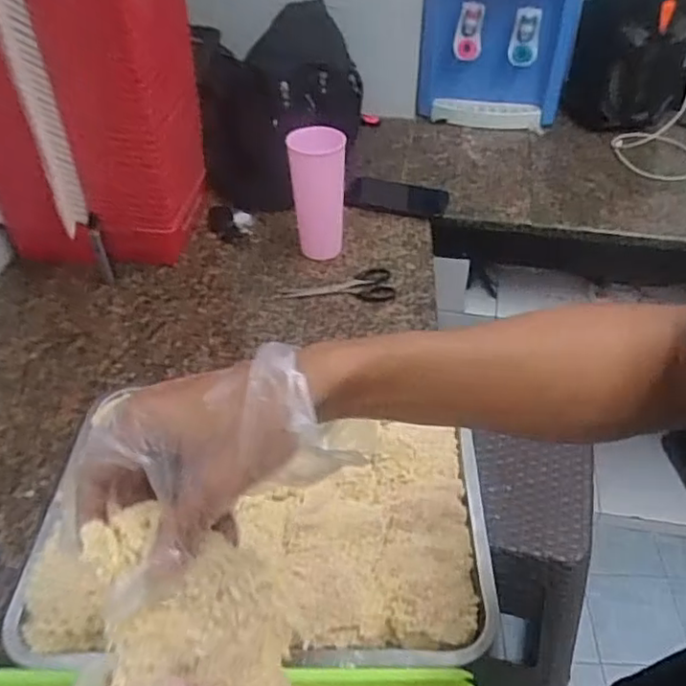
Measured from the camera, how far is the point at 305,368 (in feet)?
1.027

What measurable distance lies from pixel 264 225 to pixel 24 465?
491mm

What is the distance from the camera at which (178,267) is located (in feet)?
3.001

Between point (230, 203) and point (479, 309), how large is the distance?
1.571ft

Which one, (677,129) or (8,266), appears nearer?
(8,266)

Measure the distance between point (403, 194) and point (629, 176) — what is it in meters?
0.400

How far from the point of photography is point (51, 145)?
2.533ft

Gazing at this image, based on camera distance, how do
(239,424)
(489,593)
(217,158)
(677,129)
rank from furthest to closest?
(677,129) > (217,158) > (489,593) > (239,424)

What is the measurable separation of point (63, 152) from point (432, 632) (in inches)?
27.02

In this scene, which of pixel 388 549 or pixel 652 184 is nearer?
pixel 388 549

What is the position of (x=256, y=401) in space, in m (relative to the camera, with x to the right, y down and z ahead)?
(-0.041, 0.028, 0.303)

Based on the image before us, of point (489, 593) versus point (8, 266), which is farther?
point (8, 266)

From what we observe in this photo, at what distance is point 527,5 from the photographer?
1.082m

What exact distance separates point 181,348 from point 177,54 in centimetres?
38.4

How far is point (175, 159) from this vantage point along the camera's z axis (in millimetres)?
891

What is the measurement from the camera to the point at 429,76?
3.960 feet

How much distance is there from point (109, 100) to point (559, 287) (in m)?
0.816

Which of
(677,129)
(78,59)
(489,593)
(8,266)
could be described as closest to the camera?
(489,593)

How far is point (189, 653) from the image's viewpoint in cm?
32.9

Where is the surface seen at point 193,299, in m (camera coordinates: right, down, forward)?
(-0.201, -0.058, 0.860)

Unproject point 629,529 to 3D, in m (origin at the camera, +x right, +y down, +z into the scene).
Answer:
(0.704, 0.457, 1.527)

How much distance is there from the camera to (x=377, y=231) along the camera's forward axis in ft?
3.169

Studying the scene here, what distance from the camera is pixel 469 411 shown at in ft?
1.178
